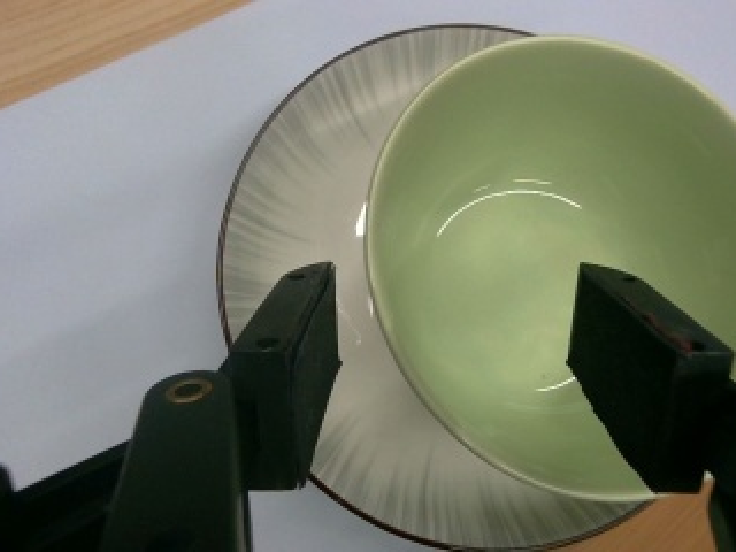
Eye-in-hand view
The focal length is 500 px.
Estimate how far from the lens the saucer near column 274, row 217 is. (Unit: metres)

The saucer near column 274, row 217 is at a depth of 0.238 m.

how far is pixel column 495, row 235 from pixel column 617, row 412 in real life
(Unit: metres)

The straight-line distance between pixel column 617, row 412 and pixel column 495, row 235 is 0.164 m.

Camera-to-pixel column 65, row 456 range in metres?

The image puts pixel column 65, row 456 at a depth of 0.209 m.

